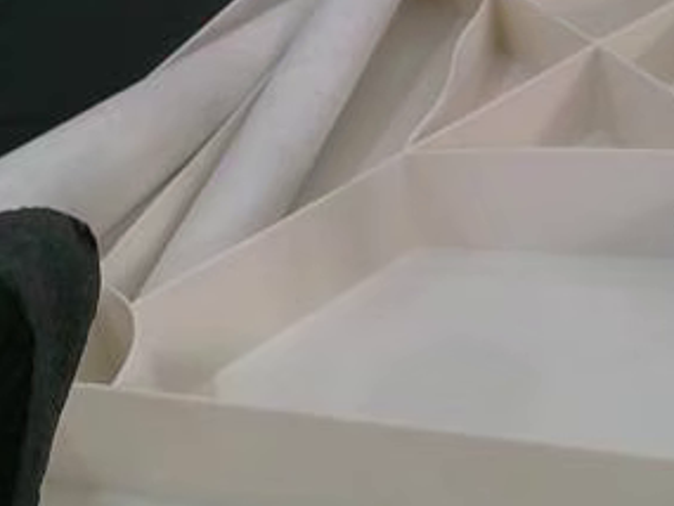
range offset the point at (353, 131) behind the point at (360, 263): 7.2 cm
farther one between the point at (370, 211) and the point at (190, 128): the point at (190, 128)
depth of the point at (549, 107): 30.3 cm
